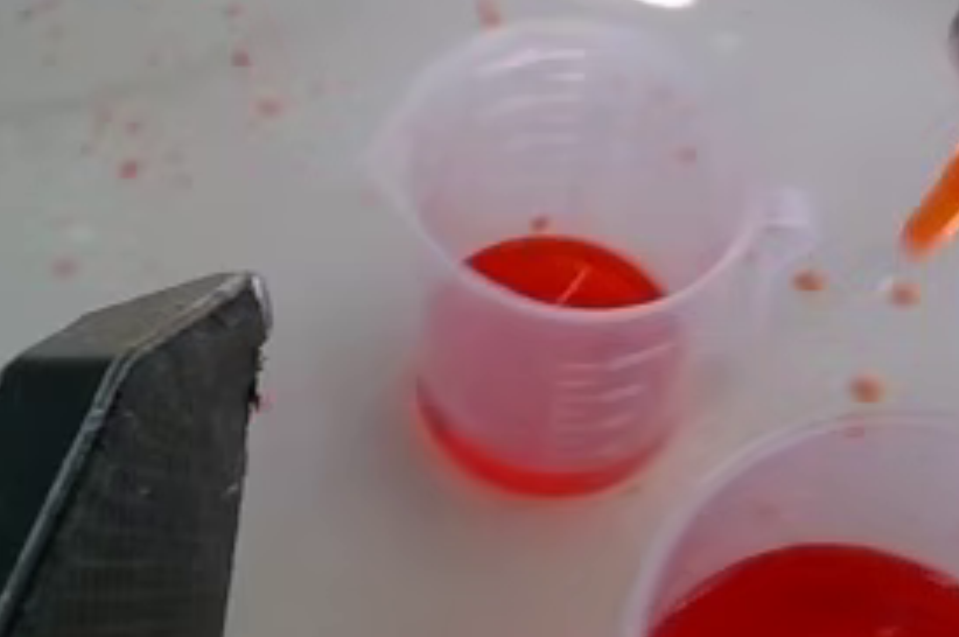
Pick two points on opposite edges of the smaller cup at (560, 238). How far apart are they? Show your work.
Actual size ≈ 10.1 cm
Edges: (420, 414), (695, 70)
Apparent size = √((695 − 420)² + (414 − 70)²) = 440 px
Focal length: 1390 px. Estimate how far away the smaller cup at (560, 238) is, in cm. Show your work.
Distance from the camera = focal length × actual size ÷ apparent size = 1390 × 10.1 ÷ 440 = 31.9 cm
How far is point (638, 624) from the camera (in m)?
0.199
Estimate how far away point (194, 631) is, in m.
0.083
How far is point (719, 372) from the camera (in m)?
0.349
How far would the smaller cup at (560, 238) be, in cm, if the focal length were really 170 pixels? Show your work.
Distance from the camera = focal length × actual size ÷ apparent size = 170 × 10.1 ÷ 440 = 3.9 cm
